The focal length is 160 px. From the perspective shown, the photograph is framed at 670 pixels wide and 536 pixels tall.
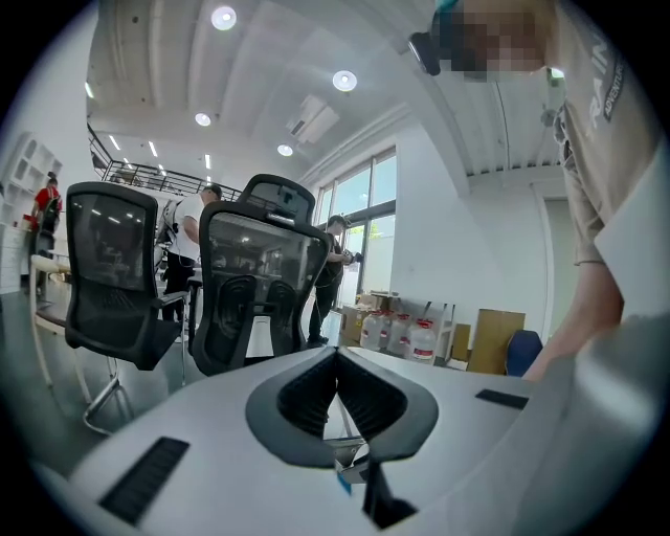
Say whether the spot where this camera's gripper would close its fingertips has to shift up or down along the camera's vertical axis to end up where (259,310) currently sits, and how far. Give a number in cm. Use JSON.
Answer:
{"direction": "down", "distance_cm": 9.2}

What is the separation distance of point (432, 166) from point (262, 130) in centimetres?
490.6

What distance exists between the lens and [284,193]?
0.515 meters

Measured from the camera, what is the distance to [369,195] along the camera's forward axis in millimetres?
3664

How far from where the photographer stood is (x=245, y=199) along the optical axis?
518mm

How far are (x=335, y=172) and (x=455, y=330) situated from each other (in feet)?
16.595

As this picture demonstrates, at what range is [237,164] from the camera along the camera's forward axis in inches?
162.94

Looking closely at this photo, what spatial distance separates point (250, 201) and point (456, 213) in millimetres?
2658

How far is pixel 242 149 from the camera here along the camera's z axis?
4009 millimetres

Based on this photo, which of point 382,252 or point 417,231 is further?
point 382,252

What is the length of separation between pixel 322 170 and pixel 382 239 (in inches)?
130.14

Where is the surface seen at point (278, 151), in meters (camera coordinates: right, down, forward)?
(-1.847, -3.918, 4.339)

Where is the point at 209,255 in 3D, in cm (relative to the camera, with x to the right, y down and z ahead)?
(-41.9, -4.6, 44.8)

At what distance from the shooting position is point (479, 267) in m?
1.681

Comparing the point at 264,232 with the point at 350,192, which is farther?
the point at 350,192

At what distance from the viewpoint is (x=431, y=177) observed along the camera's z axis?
7.464ft

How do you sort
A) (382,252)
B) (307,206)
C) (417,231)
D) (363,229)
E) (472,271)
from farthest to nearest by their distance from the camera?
(363,229)
(382,252)
(417,231)
(472,271)
(307,206)

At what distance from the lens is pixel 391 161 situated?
10.869 feet

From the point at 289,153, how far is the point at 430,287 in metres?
5.572

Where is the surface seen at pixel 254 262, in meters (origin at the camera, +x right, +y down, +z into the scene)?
(-0.297, -0.028, 0.550)

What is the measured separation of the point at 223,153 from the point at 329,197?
383.7cm

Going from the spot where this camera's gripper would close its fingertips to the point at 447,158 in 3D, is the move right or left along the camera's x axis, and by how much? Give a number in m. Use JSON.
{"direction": "right", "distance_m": 1.283}

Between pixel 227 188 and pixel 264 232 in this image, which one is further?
pixel 227 188

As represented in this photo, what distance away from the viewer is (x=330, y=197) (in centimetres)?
506.9

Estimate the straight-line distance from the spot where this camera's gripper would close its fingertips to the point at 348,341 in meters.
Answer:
2.410

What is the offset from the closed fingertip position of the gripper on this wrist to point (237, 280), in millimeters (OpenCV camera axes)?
(-370, -15, 420)

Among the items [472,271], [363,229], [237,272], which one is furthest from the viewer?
[363,229]
